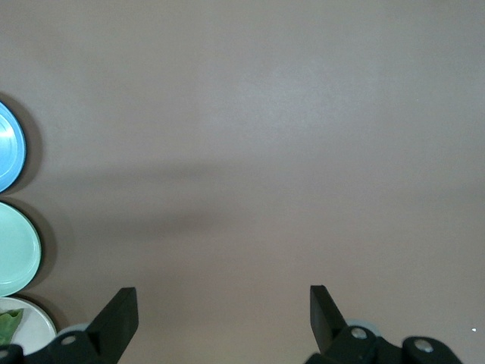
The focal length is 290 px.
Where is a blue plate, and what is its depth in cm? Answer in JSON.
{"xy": [12, 140], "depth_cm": 52.8}
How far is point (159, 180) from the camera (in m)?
0.56
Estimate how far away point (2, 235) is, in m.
0.56
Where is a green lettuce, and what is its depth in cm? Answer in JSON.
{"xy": [14, 316], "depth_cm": 58.2}
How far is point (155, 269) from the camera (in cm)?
58.7
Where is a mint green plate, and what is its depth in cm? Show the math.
Position in the image: (19, 238)
Edges: (20, 212), (20, 290)
Apparent span = 290 - 212 = 78 px
Physical span ≈ 15.1 cm
Depth = focal length · physical span / apparent span = 290 · 15.1 / 78 = 56.1 cm
